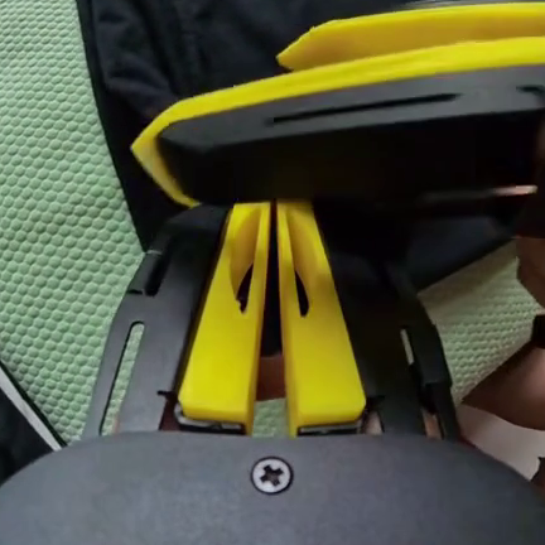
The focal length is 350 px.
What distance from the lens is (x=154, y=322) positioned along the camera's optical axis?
80 millimetres

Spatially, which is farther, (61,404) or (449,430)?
(61,404)

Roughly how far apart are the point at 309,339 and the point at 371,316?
1.6 centimetres

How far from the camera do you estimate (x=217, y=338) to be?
7.8 centimetres

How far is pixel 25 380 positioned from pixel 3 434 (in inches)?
2.12

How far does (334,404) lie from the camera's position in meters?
0.069

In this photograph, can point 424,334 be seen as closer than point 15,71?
Yes

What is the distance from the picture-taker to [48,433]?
16.4 cm

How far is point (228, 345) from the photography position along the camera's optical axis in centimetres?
7.8

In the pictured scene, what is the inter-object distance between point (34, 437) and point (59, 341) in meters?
0.057

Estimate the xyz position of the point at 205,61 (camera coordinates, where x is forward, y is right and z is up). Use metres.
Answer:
(0.181, -0.041, 0.122)

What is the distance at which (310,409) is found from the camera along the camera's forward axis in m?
0.069

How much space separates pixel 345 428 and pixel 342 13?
0.796ft

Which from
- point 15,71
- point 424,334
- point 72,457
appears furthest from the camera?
point 15,71

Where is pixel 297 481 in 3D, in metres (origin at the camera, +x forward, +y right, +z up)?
(0.053, 0.004, -0.034)

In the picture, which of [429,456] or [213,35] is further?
[213,35]

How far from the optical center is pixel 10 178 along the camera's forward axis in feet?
0.559

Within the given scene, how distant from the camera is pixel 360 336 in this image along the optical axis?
0.079 m

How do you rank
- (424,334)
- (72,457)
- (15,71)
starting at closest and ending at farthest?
(72,457), (424,334), (15,71)

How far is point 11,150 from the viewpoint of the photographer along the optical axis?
17.0cm

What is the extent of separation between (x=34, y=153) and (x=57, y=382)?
135mm

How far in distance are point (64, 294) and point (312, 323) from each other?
0.162 metres

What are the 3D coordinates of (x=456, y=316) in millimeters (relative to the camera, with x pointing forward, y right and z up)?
(215, 119, -32)
